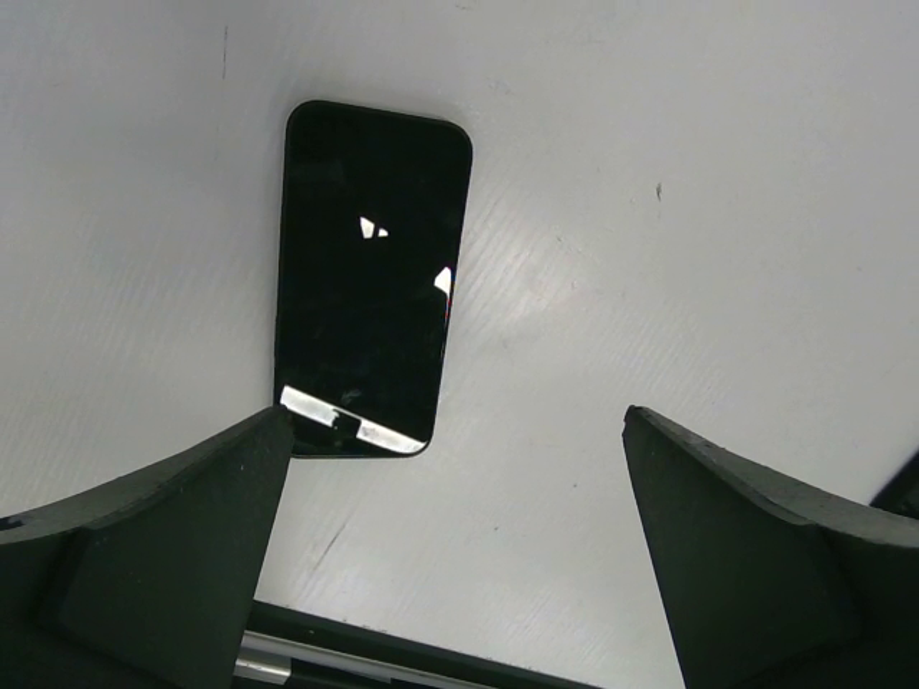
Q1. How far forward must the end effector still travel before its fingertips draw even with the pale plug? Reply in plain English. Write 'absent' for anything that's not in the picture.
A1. absent

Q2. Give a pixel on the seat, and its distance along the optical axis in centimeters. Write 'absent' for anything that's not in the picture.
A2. absent

